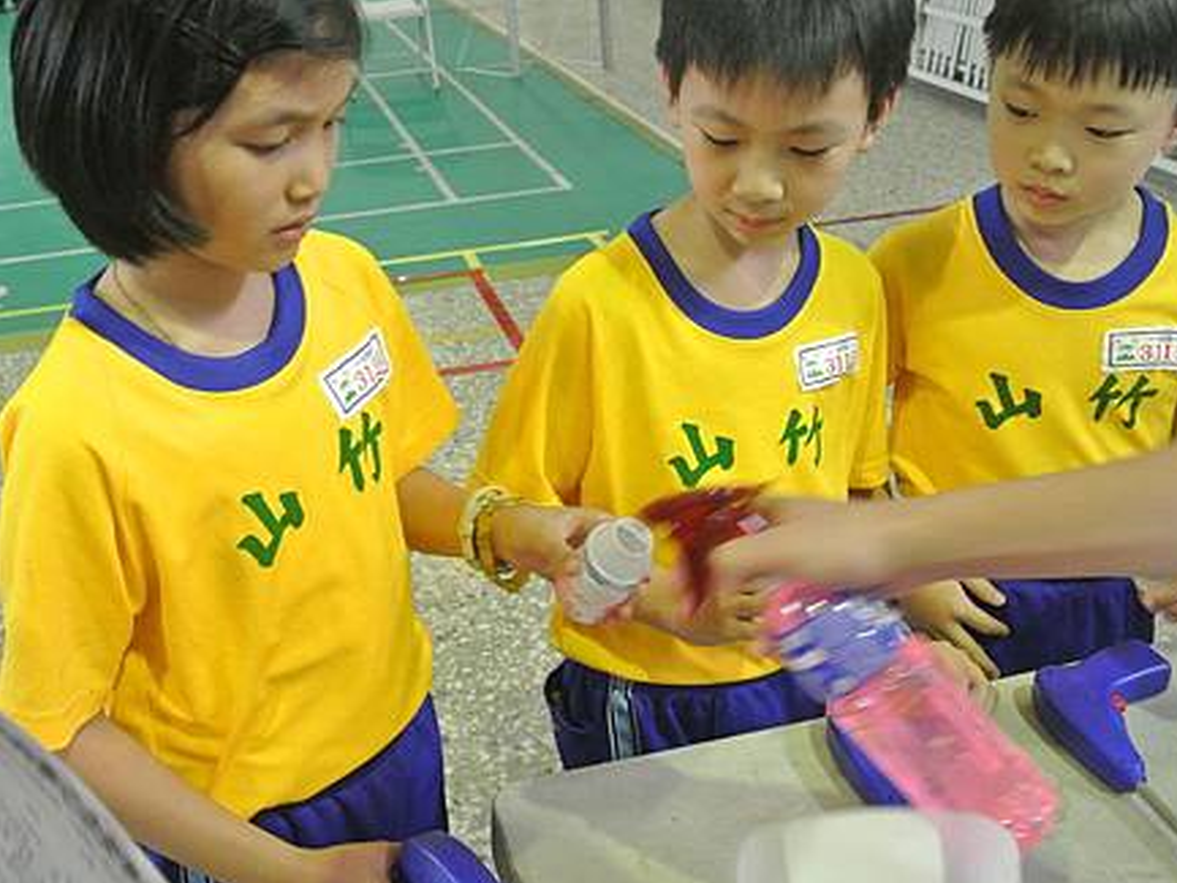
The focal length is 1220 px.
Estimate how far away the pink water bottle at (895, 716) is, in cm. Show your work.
Opposite edges: (789, 587), (1029, 844)
Actual size ≈ 24.9 cm
Apparent size = √((1029 − 789)² + (844 − 587)²) = 352 px
Distance from the camera = focal length × actual size / apparent size = 1220 × 24.9 / 352 = 86.3 cm
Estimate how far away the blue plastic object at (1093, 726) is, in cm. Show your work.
Opposite edges: (1116, 645), (1117, 793)
Actual size ≈ 11.2 cm
Apparent size = √((1117 − 1116)² + (793 − 645)²) = 148 px
Distance from the camera = focal length × actual size / apparent size = 1220 × 11.2 / 148 = 92.3 cm
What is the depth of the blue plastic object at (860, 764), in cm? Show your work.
Opposite edges: (827, 722), (904, 805)
Actual size ≈ 8.3 cm
Apparent size = √((904 − 827)² + (805 − 722)²) = 113 px
Distance from the camera = focal length × actual size / apparent size = 1220 × 8.3 / 113 = 89.6 cm
